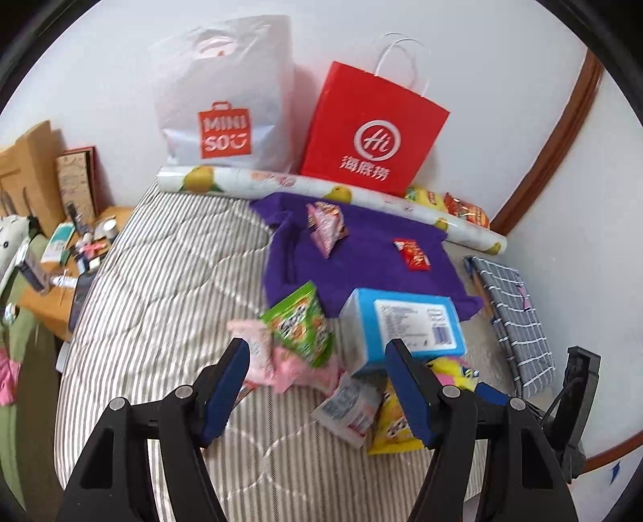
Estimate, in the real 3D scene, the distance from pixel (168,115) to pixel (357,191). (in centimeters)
37.1

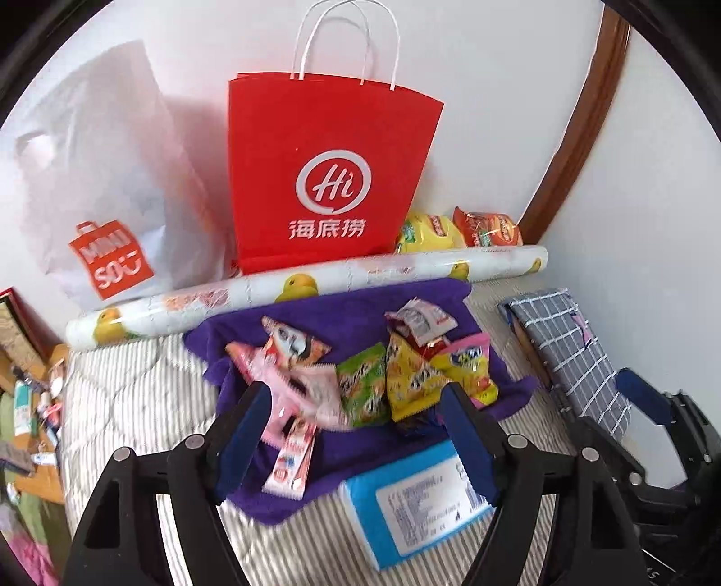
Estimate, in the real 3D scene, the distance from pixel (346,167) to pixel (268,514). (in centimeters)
34.6

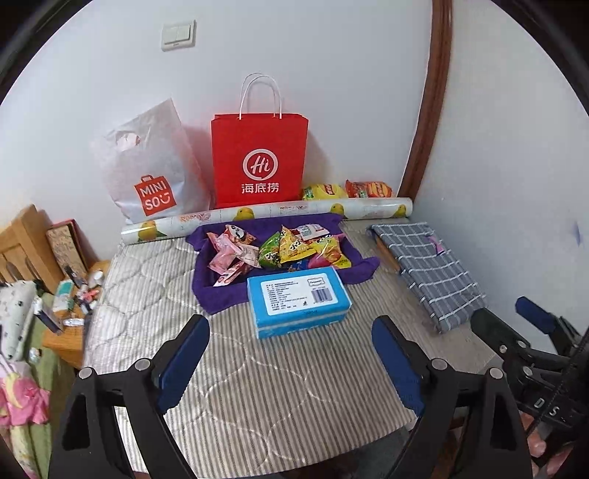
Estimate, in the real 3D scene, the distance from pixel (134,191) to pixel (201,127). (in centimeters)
24.4

